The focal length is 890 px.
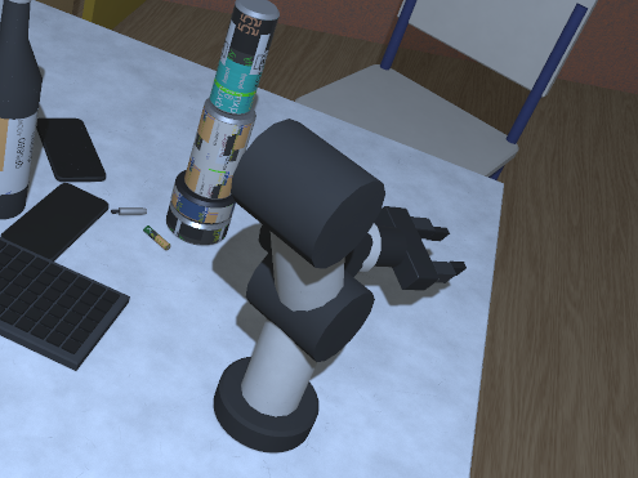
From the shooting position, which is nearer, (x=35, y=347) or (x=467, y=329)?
(x=35, y=347)

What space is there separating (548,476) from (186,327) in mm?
1264

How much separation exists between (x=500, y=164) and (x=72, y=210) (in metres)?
1.25

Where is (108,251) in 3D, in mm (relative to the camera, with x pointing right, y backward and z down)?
(-264, -1099, 16)

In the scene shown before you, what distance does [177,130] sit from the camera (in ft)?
4.48

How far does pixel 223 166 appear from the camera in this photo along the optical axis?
1099 millimetres

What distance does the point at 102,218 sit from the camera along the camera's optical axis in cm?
114.6

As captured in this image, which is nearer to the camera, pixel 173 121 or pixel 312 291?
pixel 312 291

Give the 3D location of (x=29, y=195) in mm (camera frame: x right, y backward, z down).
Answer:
(-380, -1136, -58)

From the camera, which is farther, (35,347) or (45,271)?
(45,271)

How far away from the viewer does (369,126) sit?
2.06 meters

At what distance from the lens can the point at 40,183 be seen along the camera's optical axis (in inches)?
45.74

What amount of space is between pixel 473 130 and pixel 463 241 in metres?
0.89

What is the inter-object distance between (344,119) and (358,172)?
4.503 ft

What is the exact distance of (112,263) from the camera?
1.08 metres

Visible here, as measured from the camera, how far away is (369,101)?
2157 mm

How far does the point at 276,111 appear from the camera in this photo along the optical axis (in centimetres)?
150.9

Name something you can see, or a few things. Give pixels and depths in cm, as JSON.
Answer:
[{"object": "phone", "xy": [57, 220], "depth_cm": 110.1}]
